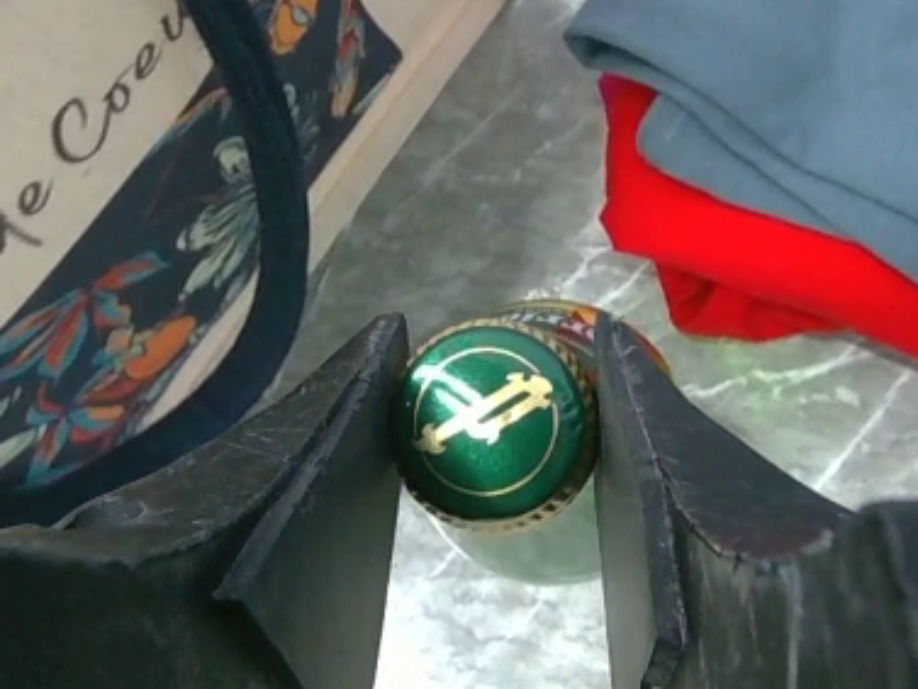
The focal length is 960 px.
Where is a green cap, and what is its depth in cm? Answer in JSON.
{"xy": [495, 412], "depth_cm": 12.7}
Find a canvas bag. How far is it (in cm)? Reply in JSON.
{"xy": [3, 157], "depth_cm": 18.0}
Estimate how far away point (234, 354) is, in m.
0.247
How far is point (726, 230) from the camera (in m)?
0.324
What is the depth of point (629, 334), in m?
0.134
